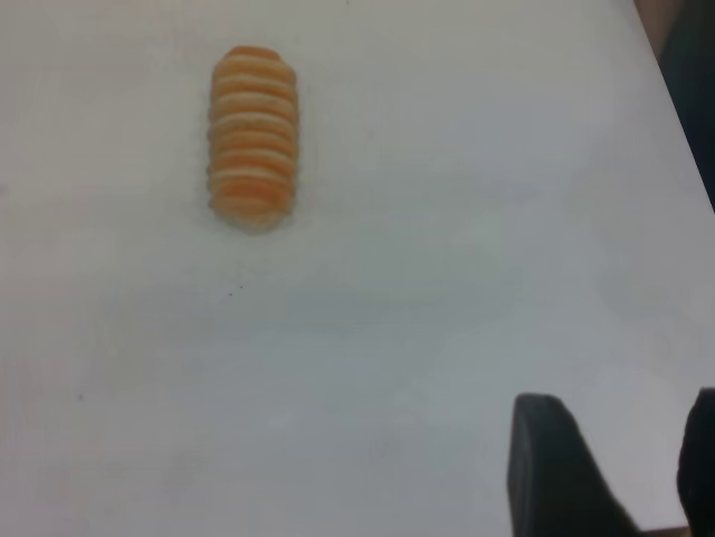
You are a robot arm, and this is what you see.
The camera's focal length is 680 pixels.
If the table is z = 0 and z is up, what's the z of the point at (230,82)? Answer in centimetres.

It's 4.1 centimetres up.

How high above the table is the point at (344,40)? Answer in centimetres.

Its height is 0.0 centimetres.

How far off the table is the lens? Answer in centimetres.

It's 42.0 centimetres up.

